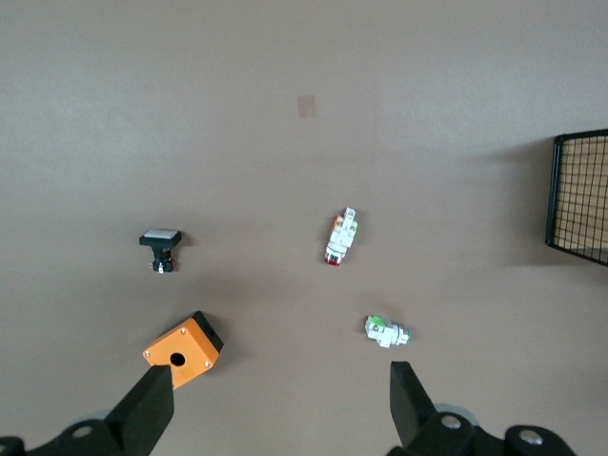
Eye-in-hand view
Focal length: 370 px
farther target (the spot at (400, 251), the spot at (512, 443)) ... spot at (400, 251)
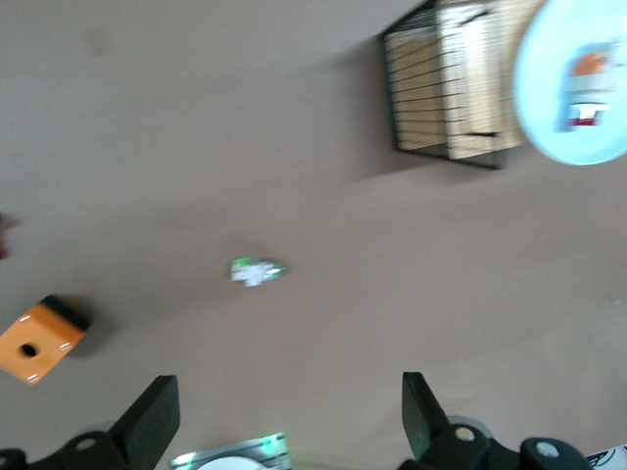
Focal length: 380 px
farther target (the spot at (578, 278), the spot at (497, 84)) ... spot at (578, 278)
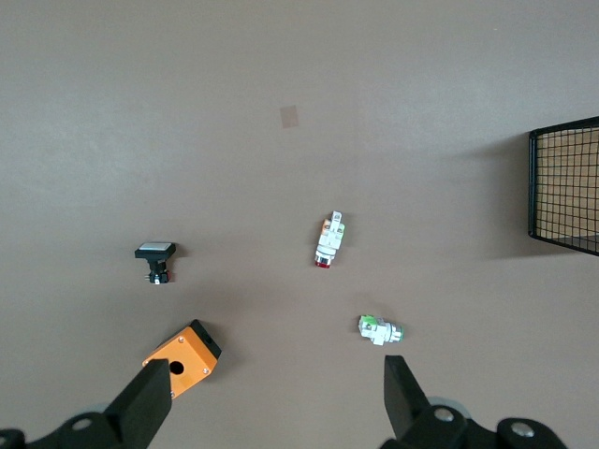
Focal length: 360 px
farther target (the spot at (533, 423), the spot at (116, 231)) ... spot at (116, 231)
